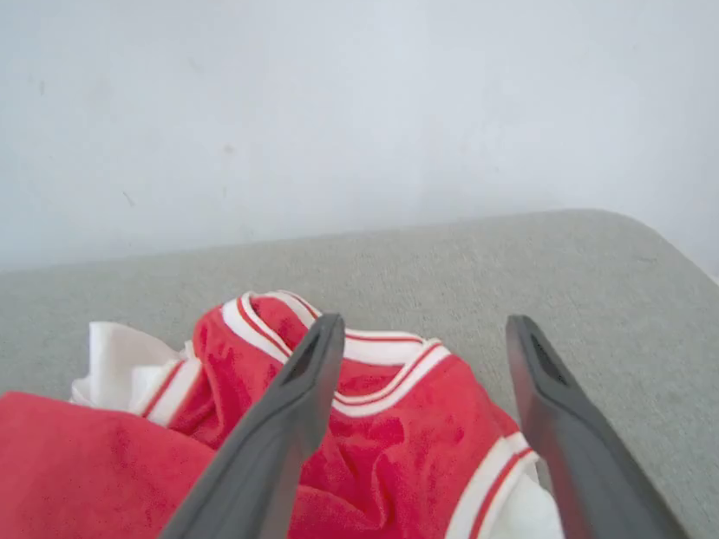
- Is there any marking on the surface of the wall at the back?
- Yes, it has a few small faint smudges and scuffs.
- Depth reading at pixel [651, 70]? Answer in inches. Return JSON.
- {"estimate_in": 17.6}
- How far does the spot at [394, 448] lie from the point of view of this shot? Answer in inches. Return JSON.
- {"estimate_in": 7.9}
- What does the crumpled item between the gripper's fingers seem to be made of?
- It seems to be made of soft fabric.
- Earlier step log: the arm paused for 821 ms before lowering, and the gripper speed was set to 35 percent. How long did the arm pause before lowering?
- 821 ms
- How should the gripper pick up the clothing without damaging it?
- Pinch a loose fold gently and lift slowly so the fabric isn't stretched or snagged.
